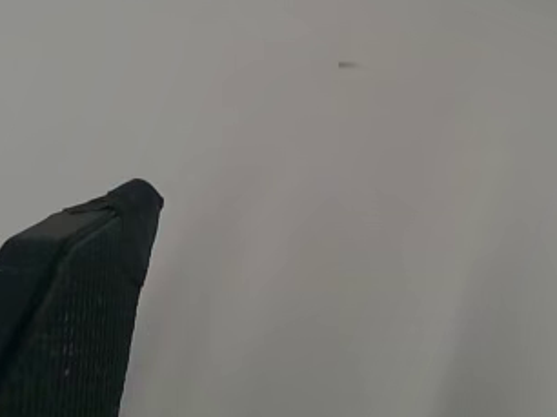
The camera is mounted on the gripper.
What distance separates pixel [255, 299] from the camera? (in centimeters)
Estimated at 17.6 cm.

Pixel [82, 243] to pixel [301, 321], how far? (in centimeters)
Estimated: 9.9 cm.

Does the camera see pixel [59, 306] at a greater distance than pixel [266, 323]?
no

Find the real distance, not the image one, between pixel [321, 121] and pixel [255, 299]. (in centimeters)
approx 6.0 cm

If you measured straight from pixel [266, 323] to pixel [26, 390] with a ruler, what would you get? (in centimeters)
That's roughly 10.7 cm.

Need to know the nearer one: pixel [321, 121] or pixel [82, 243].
Pixel [82, 243], I think.

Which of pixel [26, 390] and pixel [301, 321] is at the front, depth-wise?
Pixel [26, 390], it seems.

